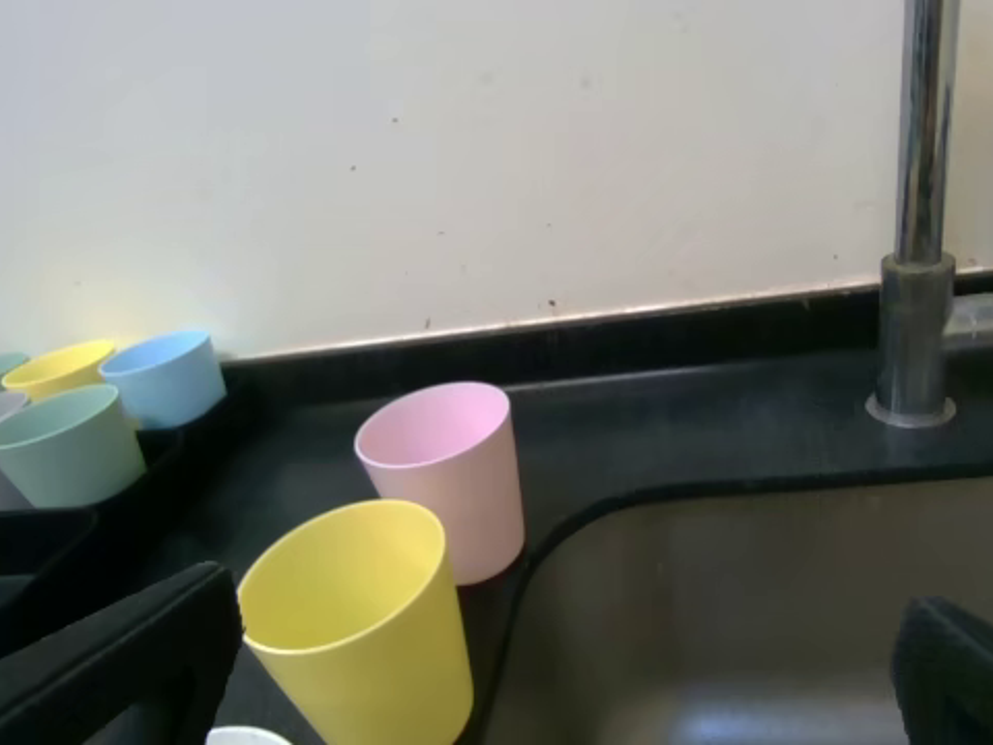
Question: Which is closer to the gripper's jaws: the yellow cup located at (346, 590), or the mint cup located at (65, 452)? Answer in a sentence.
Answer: Weighing the yellow cup located at (346, 590) against the mint cup located at (65, 452), the one closer to the hand is the yellow cup.

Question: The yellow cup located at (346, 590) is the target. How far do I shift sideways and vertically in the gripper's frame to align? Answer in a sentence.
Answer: The alignment correction needed for the yellow cup located at (346, 590) in gripper coordinates is 9.3 cm left and 13.3 cm down.

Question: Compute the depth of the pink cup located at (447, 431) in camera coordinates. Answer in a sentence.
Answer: The pink cup located at (447, 431) lies at roughly 36.5 cm from the camera.

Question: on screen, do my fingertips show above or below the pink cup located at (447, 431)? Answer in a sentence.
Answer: The fingertips appear below the pink cup located at (447, 431) in the picture.

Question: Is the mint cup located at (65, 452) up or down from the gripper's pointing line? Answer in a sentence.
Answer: To aim directly at the mint cup located at (65, 452), the end effector must shift, in its own frame, down.

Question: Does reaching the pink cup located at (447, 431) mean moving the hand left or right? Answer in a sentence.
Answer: Compared with the jaws, the pink cup located at (447, 431) is off to the left.

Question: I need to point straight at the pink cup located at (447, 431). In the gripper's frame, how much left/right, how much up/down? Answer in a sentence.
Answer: The in-plane displacement from the gripper axis to the pink cup located at (447, 431) amounts to 6.8 cm left and 12.2 cm down.

